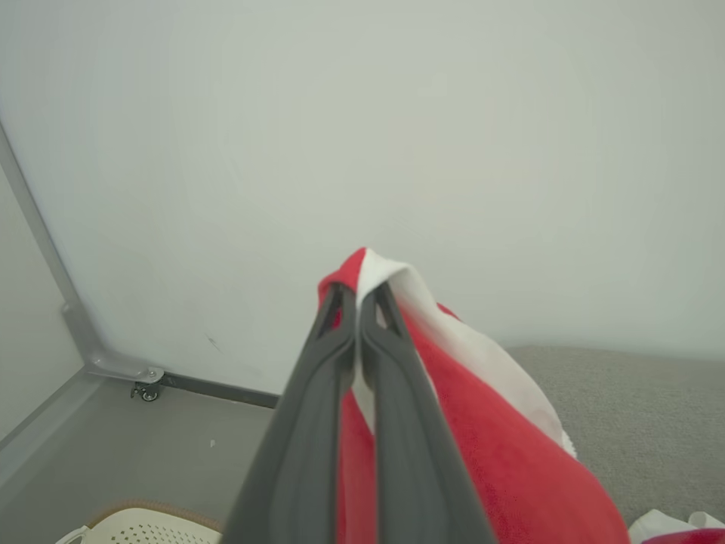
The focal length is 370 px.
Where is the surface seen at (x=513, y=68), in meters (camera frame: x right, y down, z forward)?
(0.155, -0.210, 0.393)

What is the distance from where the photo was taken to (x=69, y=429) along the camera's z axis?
2.524 feet

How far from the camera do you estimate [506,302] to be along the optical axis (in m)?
0.53

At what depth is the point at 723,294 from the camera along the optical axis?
1.445ft

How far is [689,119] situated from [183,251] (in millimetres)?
715

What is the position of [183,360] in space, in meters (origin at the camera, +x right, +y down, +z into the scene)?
(-0.407, 0.203, 0.826)

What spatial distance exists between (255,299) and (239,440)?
0.32 m

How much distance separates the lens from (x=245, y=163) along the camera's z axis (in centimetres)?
53.9

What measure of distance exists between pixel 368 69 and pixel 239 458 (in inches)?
28.21

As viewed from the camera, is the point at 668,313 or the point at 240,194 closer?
the point at 668,313

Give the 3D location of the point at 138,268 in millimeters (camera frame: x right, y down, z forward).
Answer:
(-448, -6, 721)

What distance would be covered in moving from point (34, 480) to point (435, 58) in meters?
0.99

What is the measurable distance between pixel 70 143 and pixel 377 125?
0.55m

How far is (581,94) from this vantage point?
387mm

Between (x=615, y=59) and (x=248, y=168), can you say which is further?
(x=248, y=168)

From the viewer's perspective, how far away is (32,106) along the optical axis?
0.60 metres

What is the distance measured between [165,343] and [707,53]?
0.96 m

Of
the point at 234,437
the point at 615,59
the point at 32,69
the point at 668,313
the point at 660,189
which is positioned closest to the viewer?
the point at 615,59

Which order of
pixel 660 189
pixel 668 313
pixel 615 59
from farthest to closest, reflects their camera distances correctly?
pixel 668 313
pixel 660 189
pixel 615 59

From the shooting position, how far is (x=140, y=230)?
2.200 feet

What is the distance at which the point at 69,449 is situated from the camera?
0.73 metres

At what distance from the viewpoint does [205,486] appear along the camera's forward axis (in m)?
0.67
